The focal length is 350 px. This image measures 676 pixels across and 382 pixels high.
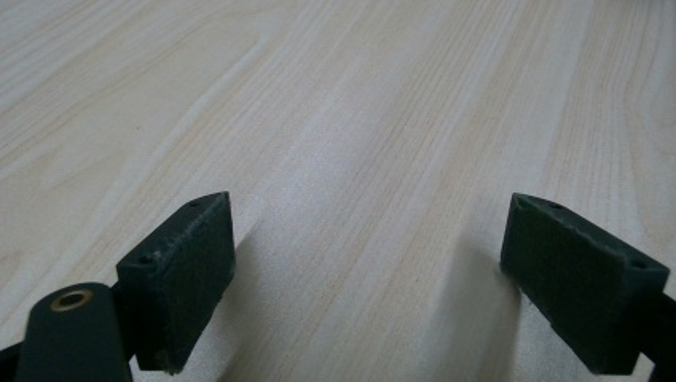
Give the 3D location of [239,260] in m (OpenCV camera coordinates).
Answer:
(-0.029, 0.021, 0.103)

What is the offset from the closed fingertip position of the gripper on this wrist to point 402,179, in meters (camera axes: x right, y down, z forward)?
(0.012, -0.010, 0.004)

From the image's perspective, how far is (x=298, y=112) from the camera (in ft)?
0.426

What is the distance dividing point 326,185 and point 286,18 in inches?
3.51

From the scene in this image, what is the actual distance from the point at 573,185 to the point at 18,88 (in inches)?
8.22

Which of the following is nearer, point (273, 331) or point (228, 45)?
point (273, 331)

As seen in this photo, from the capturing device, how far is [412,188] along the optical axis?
0.115 metres

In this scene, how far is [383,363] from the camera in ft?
0.294

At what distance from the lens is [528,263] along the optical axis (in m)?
0.081

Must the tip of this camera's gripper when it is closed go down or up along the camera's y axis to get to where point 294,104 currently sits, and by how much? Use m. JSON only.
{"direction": "up", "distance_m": 0.039}

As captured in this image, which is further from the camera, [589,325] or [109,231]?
[109,231]

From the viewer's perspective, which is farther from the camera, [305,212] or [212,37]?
[212,37]

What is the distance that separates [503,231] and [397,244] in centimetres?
3.4

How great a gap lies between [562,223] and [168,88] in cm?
13.8

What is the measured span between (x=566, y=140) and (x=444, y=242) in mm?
64

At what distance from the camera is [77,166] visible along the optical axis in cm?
11.7

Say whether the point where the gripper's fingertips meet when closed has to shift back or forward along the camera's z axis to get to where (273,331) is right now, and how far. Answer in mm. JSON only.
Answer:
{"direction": "back", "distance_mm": 19}

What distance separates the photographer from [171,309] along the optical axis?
62 mm

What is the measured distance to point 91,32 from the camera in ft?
0.491

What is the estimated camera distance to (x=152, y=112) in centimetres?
12.9

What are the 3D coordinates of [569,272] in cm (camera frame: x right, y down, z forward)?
(4.7, 1.7, 6.9)

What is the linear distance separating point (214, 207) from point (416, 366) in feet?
0.214

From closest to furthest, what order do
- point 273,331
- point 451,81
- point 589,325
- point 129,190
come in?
point 589,325 < point 273,331 < point 129,190 < point 451,81

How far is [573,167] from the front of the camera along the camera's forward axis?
0.391 feet

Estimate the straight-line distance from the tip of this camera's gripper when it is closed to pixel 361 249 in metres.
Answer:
0.014

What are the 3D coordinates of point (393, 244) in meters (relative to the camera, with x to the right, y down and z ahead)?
(0.017, 0.017, 0.105)

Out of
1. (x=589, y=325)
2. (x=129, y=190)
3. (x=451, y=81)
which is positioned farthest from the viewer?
(x=451, y=81)
